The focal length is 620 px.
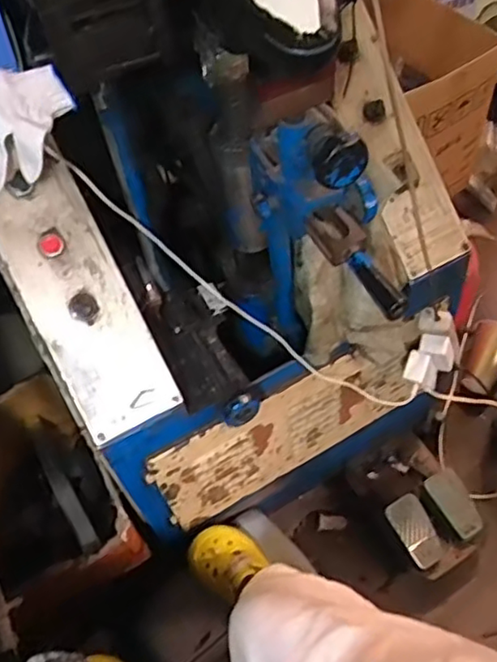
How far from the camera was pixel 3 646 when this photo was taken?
835 mm

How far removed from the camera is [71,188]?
0.84 m

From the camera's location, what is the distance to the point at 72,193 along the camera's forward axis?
2.768 ft

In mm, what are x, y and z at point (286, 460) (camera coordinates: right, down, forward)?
(73, 244, 1174)

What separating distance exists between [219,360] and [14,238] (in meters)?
0.34

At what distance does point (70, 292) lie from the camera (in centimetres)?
84.9

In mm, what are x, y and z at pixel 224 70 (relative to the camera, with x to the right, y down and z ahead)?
(-27, -303, 709)

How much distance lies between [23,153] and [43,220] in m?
0.20

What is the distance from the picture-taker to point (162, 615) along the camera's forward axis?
3.778 ft

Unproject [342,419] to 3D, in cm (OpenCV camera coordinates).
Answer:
(18.5, 17.2, 120.5)

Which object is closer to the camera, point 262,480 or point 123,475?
point 123,475

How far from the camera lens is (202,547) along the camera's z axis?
1.15 meters

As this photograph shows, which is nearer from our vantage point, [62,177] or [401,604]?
[62,177]

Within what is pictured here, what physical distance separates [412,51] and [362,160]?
106.5cm

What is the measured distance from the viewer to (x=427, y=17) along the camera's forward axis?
53.21 inches

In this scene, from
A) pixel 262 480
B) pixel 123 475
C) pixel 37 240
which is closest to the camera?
pixel 37 240

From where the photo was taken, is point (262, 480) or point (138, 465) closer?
point (138, 465)

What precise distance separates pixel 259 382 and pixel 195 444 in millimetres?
136

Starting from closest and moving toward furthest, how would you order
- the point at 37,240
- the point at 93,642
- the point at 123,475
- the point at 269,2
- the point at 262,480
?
1. the point at 269,2
2. the point at 37,240
3. the point at 123,475
4. the point at 93,642
5. the point at 262,480

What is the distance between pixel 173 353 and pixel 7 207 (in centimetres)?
31.9

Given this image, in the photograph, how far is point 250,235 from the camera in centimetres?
89.7

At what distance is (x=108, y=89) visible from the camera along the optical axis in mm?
710

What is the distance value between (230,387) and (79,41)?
50.5 cm
